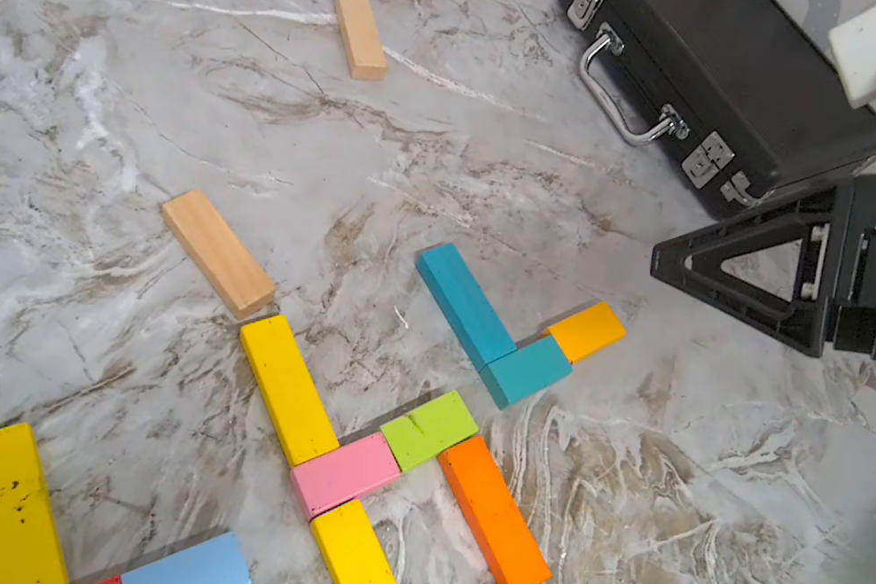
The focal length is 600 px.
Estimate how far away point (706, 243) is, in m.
0.272
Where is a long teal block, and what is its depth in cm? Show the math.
Position in the image: (453, 285)
Endpoints: (430, 250), (497, 359)
Apparent size = √((497 − 430)² + (359 − 250)²) = 128 px
Physical size ≈ 8.8 cm
Depth = focal length × physical size ÷ apparent size = 600 × 8.8 ÷ 128 = 41.2 cm
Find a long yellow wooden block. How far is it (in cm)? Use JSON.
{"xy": [364, 581], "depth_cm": 32.6}
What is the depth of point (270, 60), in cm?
49.5
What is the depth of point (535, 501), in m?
0.387
